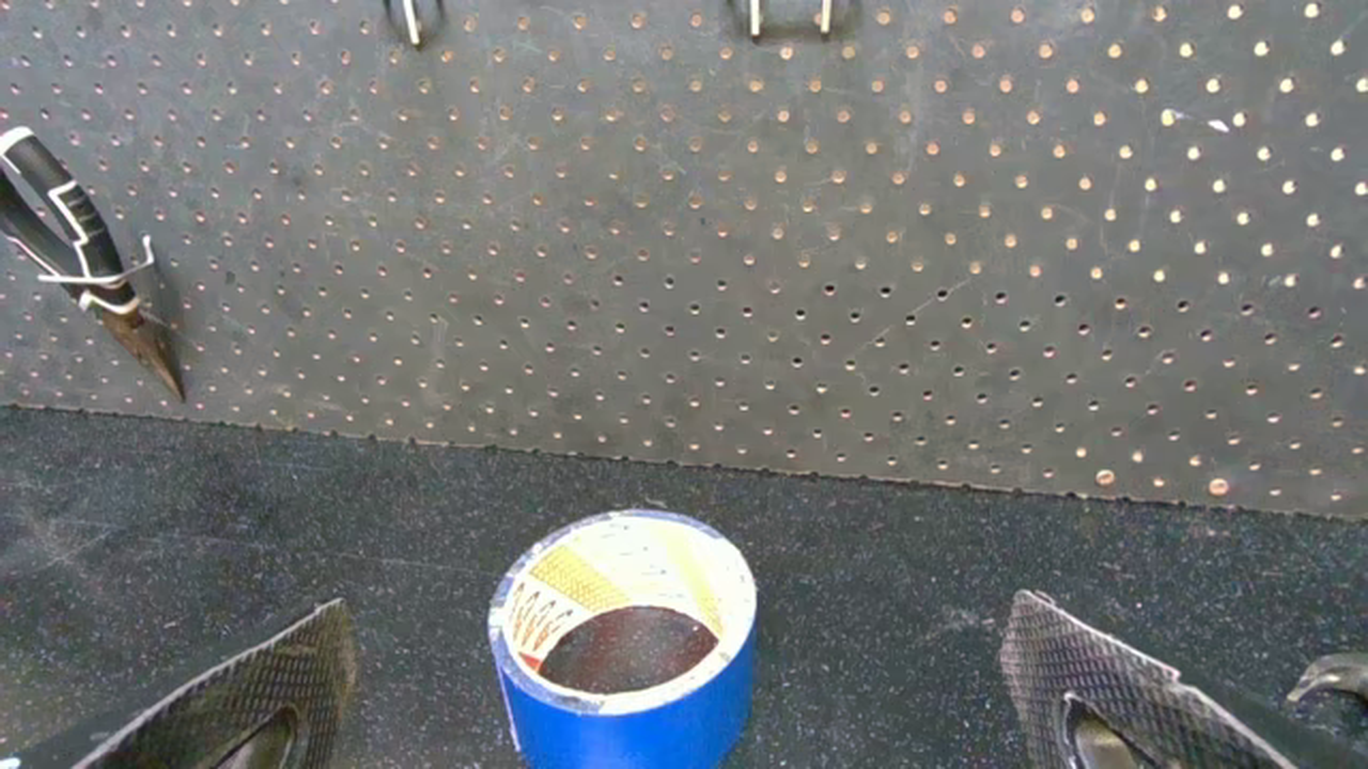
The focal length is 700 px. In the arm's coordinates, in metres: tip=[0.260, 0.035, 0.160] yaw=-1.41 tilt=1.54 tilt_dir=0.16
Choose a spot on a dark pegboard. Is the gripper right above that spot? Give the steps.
Dark pegboard: pixel (943, 246)
Where the gripper would land: below the image
Offset right in the image ≈ 0.113 m
Offset up in the image ≈ 0.235 m
Image right, in the arm's axes = (cos(yaw), sin(yaw)) = (cos(-1.41), sin(-1.41)) = (0.160, -0.987)
Image up, in the arm's axes = (-sin(yaw), cos(yaw)) = (0.987, 0.160)
Move = offset right · image right + offset up · image up = 0.113 · (0.160, -0.987) + 0.235 · (0.987, 0.160) = (0.250, -0.074) m
Goal = tip + move = (0.260, 0.035) + (0.250, -0.074) = (0.510, -0.039) m
Length of the move = √(0.250² + (-0.074)²) = 0.261 m
Lined up (within 0.02 m)? 0.261 ≥ 0.02, so no
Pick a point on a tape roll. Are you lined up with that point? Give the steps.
Tape roll: pixel (625, 599)
Where the gripper would land: below the image
Offset right in the image ≈ -0.028 m
Offset up in the image ≈ 0.134 m
Image right, in the arm's axes = (cos(yaw), sin(yaw)) = (cos(-1.41), sin(-1.41)) = (0.160, -0.987)
Image up, in the arm's axes = (-sin(yaw), cos(yaw)) = (0.987, 0.160)
Move = offset right · image right + offset up · image up = -0.028 · (0.160, -0.987) + 0.134 · (0.987, 0.160) = (0.128, 0.049) m
Goal = tip + move = (0.260, 0.035) + (0.128, 0.049) = (0.388, 0.084) m
Length of the move = √(0.128² + 0.049²) = 0.137 m
Lined up (within 0.02 m)? 0.137 ≥ 0.02, so no
